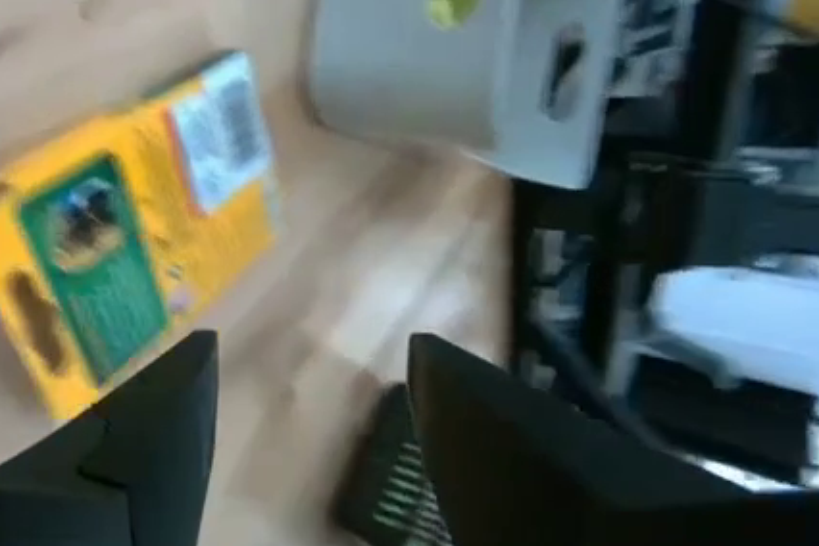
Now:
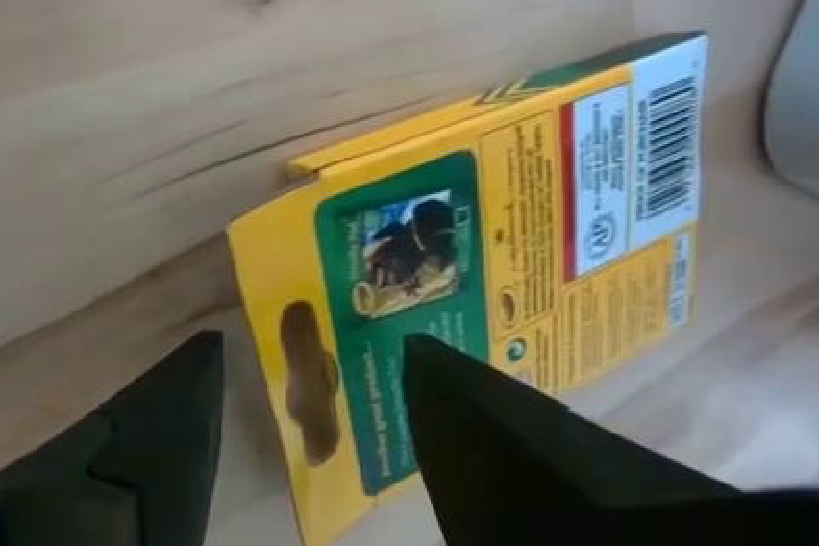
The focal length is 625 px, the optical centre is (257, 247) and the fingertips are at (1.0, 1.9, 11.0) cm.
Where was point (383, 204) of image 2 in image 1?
[59, 196]
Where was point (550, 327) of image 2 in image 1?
[194, 252]
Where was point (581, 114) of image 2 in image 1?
[176, 113]
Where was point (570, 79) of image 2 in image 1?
[164, 91]
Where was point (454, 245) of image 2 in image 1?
[114, 212]
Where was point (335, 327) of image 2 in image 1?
[49, 284]
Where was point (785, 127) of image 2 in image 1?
[323, 95]
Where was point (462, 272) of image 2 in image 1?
[125, 228]
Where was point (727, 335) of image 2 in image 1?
[322, 233]
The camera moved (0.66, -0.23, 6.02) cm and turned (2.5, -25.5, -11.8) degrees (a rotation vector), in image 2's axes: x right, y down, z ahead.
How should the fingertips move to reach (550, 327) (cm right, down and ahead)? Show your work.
Match in image 1: (194, 252)
Lens distortion: small
Without the rotation = (194, 252) rotated by (-2.5, 25.5, 11.8) degrees = (477, 297)
Shift in x = 477 − 550 = -73 px
Pixels from centre = 477 − 257 = 220 px
Depth = (focal length × move right − pixels from centre × move ahead) ÷ shift = (625 × 0.66 − 220 × 6.02) ÷ (-73) = (412.5 − 1324.4) ÷ (-73) = -911.9 ÷ (-73) = 12.5 cm
Right of the camera = (x − centre x) × depth ÷ focal length = (550 − 257) × 12.5 ÷ 625 = 5.9 cm
Down from the camera = (y − centre y) × depth ÷ focal length = (327 − 247) × 12.5 ÷ 625 = 1.6 cm
Offset = (right, down, depth) − fingertips = (5.9, 1.6, 12.5) − (1.0, 1.9, 11.0) = (4.9, -0.3, 1.5) cm
Between the fingers? maybe
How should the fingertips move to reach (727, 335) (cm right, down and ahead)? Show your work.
Match in image 1: (322, 233)
Lens distortion: too large to triangulate
Depth by eye ≈ 19.0 cm
Right of the camera ≈ 14.5 cm
Down from the camera ≈ 2.7 cm
Offset = (right, down, depth) − fingertips = (14.5, 2.7, 19.0) − (1.0, 1.9, 11.0) = (13.5, 0.8, 8.0) cm
Between the fingers? no
